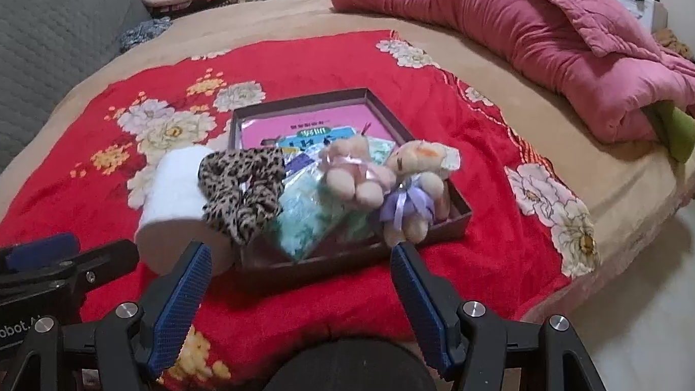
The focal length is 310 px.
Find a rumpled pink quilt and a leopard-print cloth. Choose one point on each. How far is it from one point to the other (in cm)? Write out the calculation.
Rumpled pink quilt: at (537, 30), depth ≈ 48.6 cm
Leopard-print cloth: at (241, 189), depth ≈ 26.6 cm
Gap in the image plane ≈ 63.6 cm
Depth gap = 48.6 - 26.6 = 22.0 cm
Total distance = sqrt(gap in the image plane^2 + depth gap^2) = sqrt(63.6^2 + 22.0^2) = 67.3 cm
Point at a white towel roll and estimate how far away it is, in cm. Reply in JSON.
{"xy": [175, 207], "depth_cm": 25.3}
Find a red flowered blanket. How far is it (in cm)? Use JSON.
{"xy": [486, 263], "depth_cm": 24.3}
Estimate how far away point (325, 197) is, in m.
0.263
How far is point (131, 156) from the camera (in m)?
0.469
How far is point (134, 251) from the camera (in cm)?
14.4
